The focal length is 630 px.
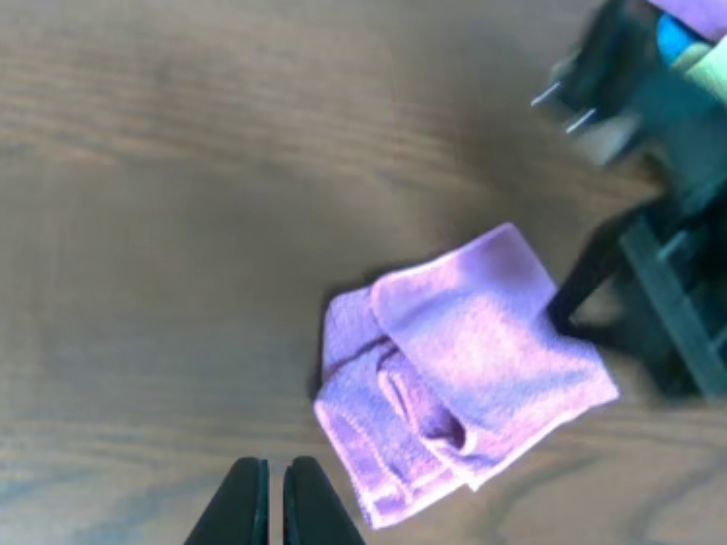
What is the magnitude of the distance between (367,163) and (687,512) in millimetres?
294

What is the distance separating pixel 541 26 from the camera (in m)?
0.54

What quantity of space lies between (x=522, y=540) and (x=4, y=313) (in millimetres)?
313

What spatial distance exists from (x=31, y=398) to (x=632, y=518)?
35.2 centimetres

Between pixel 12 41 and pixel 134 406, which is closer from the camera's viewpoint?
pixel 134 406

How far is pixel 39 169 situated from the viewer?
0.35 m

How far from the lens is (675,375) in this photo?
0.716 ft

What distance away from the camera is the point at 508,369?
383mm

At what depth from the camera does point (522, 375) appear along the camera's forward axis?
1.256 feet

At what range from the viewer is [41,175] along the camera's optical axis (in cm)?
34.8

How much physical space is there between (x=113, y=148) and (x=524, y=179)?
28.7 cm

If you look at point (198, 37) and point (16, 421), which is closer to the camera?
point (16, 421)

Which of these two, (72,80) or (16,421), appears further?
(72,80)

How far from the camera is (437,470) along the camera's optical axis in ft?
1.19

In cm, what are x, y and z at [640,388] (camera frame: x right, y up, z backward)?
(17.8, -7.6, -43.9)

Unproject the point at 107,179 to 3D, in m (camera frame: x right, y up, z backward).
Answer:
(-0.154, 0.056, -0.362)

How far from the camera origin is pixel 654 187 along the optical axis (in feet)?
1.69

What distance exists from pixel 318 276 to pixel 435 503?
0.477ft

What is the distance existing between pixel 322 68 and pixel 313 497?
0.41 meters

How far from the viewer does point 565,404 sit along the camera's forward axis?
1.249ft

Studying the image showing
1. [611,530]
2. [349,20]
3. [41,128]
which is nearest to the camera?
[41,128]

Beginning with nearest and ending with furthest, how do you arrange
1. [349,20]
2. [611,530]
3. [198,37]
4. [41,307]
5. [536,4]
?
[41,307]
[611,530]
[198,37]
[349,20]
[536,4]

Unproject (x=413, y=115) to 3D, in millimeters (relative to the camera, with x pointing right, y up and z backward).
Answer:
(34, 113, -461)
